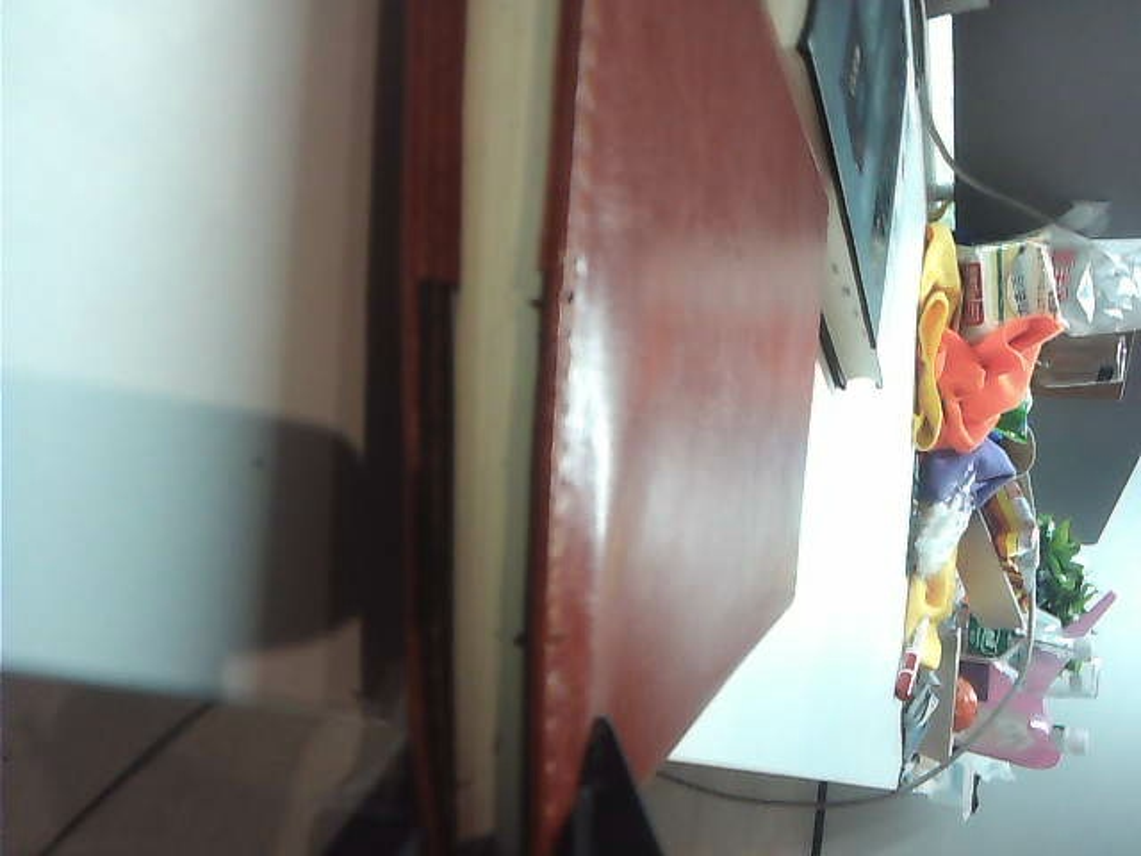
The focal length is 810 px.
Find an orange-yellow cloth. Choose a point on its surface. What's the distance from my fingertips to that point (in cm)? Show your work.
Where the fingertips would meet: pixel (506, 754), depth: about 9.5 cm
Orange-yellow cloth: pixel (940, 289), depth: about 89.3 cm
Forward = object depth - fingertip depth = 89.3 - 9.5 = 79.8 cm
Right of the fingertips: about 39.9 cm
Down from the fingertips: about -19.2 cm
Distance = sqrt(forward^2 + right^2 + down^2) = sqrt(79.8^2 + 39.9^2 + (-19.2)^2) = 91.3 cm
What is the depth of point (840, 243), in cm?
30.8
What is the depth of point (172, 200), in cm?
8.1
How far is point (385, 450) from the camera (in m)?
0.11
